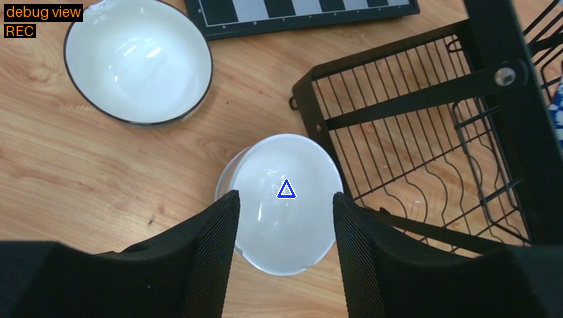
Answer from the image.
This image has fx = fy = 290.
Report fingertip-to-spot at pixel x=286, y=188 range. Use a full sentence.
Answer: The Euclidean distance from the gripper fingertips to the spot at pixel x=286, y=188 is 15.1 centimeters.
